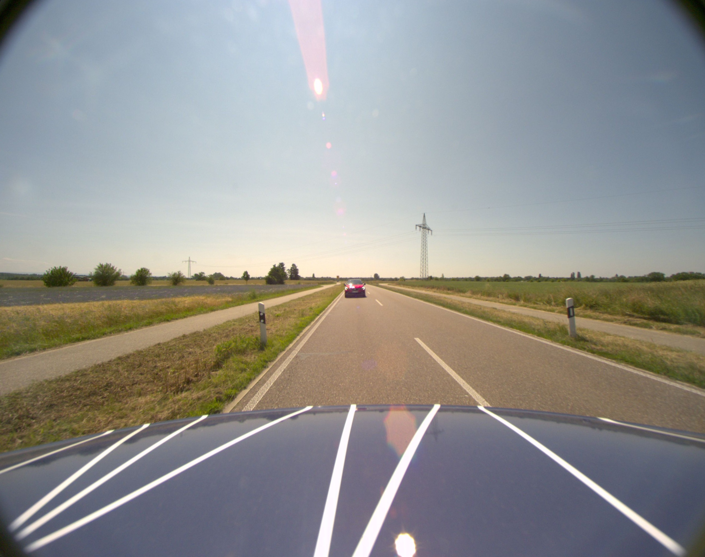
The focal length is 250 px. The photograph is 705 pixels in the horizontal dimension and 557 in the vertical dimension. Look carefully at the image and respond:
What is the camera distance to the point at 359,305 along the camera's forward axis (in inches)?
624

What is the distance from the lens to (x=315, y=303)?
17203 millimetres

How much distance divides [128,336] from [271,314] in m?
5.54

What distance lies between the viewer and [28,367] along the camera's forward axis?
5482 millimetres

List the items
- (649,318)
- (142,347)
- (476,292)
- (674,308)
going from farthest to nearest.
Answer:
(476,292), (674,308), (649,318), (142,347)

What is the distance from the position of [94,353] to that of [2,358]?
1566mm

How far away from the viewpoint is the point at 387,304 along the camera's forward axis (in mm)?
15545

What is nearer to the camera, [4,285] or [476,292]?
[476,292]

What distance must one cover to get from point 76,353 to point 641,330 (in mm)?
17637

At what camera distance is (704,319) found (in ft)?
26.5

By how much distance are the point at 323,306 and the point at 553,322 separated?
11.0m

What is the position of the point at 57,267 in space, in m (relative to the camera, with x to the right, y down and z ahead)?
(-66.67, -3.17, 55.63)

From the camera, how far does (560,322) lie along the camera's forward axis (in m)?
10.3

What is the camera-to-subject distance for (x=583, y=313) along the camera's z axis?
476 inches

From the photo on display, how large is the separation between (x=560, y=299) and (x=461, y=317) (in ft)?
28.4

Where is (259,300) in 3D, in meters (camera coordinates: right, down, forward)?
(-7.88, 1.64, 20.70)

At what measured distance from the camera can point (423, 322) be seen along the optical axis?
30.2 ft

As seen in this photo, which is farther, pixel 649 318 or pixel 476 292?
pixel 476 292

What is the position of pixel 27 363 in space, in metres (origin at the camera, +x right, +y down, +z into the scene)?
(-7.62, 1.92, 5.78)

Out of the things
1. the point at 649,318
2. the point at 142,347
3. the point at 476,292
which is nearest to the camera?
the point at 142,347

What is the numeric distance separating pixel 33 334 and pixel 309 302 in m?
12.9

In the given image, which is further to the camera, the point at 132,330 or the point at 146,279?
the point at 146,279

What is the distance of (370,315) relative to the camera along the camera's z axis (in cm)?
1127
